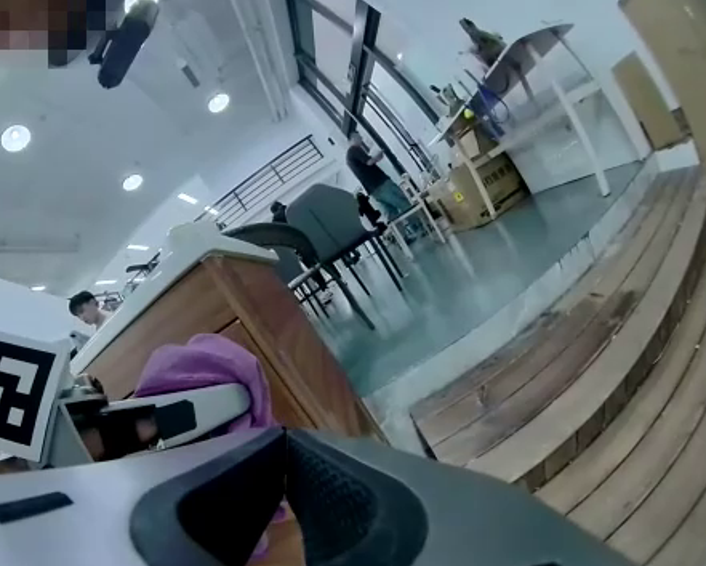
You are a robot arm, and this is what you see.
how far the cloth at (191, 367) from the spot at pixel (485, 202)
218.5 cm

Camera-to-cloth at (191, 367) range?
14.5 cm

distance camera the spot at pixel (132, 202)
399.3 cm

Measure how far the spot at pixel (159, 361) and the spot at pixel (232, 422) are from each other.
7.3 cm

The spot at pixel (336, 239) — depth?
146.6 cm

